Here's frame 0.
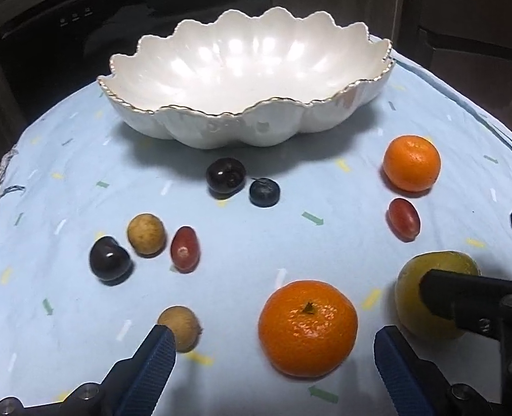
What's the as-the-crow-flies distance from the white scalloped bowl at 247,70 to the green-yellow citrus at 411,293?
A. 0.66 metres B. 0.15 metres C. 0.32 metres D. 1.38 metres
C.
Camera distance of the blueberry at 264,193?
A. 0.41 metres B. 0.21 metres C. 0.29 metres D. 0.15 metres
B.
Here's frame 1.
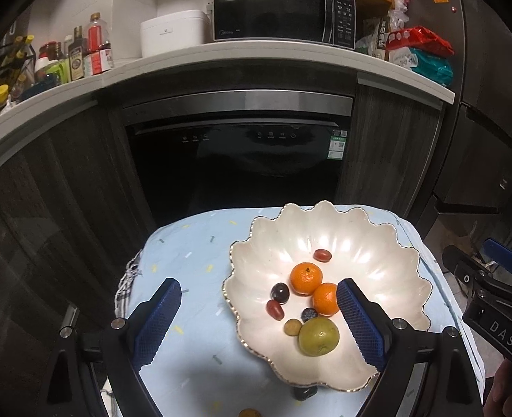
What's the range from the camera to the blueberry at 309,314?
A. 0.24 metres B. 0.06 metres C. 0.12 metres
A.
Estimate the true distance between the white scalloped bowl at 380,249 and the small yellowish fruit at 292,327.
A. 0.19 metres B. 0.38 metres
A.
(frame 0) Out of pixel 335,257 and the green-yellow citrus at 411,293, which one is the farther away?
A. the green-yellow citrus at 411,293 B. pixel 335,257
B.
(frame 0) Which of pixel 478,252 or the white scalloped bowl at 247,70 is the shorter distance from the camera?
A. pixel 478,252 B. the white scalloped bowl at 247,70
A.
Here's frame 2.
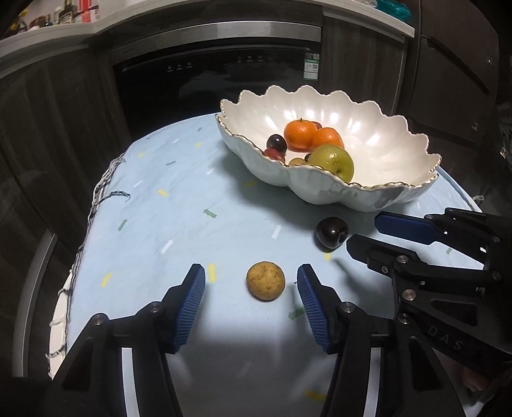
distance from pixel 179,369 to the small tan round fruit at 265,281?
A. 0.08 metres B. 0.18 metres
A.
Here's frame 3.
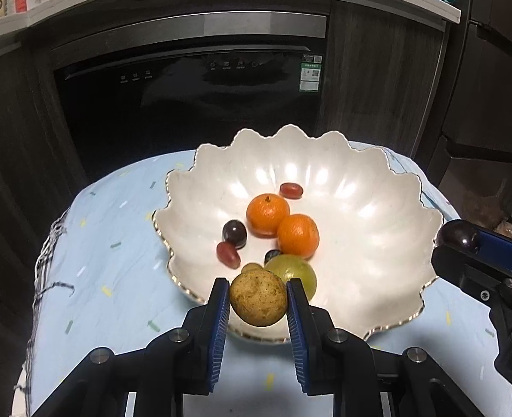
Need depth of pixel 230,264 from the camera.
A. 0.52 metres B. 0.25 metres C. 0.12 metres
B.
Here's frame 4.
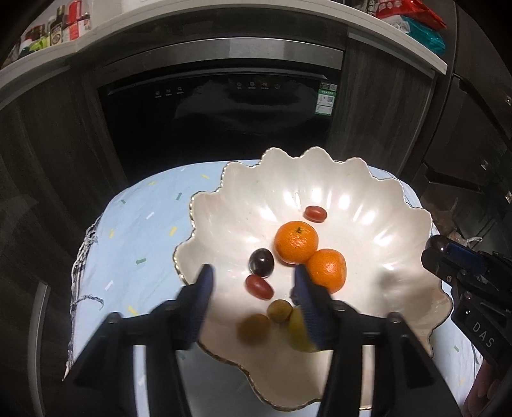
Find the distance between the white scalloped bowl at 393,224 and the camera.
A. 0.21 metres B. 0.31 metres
A.
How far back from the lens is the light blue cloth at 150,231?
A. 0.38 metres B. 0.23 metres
B.
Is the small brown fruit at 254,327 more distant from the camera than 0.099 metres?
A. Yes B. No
A.
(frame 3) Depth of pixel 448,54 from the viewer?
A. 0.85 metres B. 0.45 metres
B.
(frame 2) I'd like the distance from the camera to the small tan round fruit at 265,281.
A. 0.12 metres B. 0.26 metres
A.
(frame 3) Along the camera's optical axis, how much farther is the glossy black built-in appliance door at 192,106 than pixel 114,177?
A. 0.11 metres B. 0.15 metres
B.
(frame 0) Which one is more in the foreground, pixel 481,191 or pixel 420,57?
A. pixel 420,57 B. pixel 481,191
B.
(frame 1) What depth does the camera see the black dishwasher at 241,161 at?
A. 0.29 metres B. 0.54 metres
B.
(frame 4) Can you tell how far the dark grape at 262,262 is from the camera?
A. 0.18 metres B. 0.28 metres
A.
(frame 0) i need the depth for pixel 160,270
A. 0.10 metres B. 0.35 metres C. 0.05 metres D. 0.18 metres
D.
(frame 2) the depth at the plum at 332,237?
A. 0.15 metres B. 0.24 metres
A.
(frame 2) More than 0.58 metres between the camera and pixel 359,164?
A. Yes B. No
B.
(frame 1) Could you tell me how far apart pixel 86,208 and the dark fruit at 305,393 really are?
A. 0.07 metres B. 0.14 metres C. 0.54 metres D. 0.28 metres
C.
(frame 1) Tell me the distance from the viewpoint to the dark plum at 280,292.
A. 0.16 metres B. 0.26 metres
B.
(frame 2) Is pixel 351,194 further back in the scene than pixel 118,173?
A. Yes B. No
B.
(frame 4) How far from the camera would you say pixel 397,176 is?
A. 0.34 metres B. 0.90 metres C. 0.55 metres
C.
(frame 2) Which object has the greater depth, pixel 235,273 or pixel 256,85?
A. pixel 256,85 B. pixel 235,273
A.
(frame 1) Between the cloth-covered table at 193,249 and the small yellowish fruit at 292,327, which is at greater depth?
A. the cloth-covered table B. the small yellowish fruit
A.
